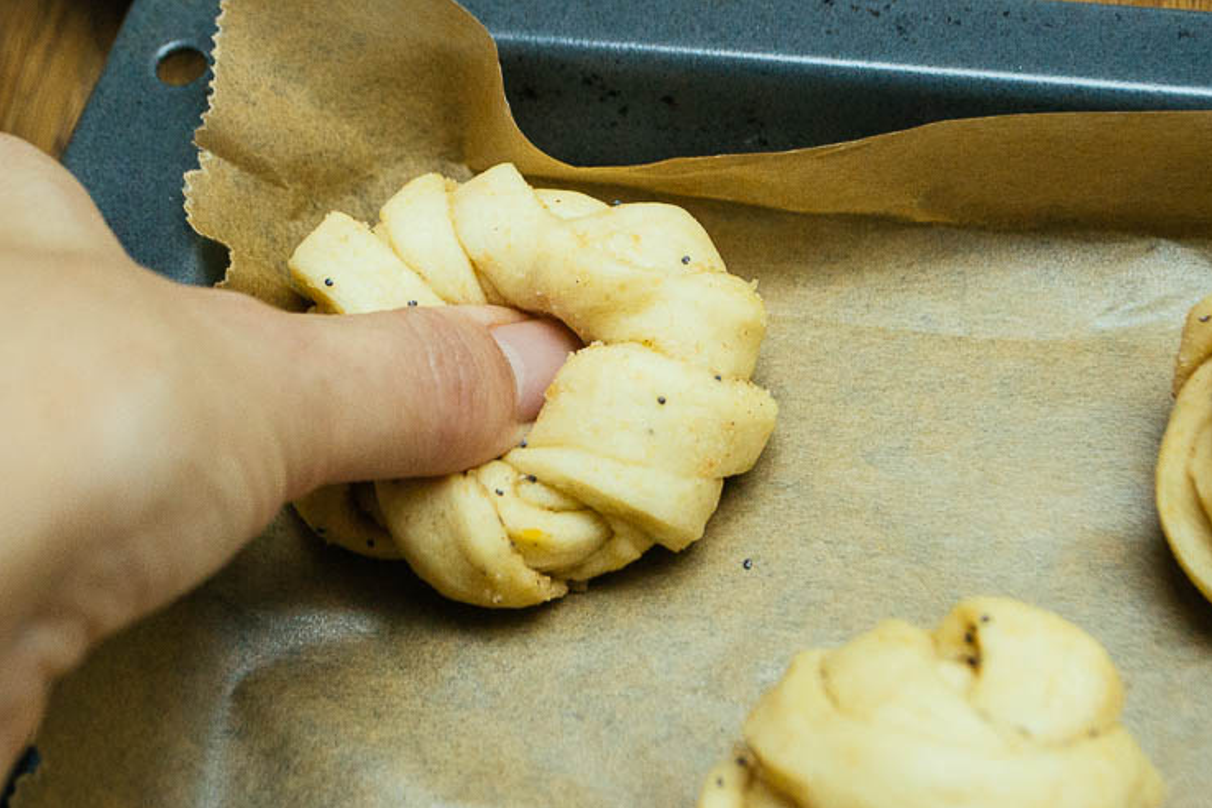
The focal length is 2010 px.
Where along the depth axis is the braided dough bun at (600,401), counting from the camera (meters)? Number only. 0.375
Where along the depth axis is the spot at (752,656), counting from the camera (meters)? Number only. 0.371
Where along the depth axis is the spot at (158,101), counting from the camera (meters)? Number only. 0.424
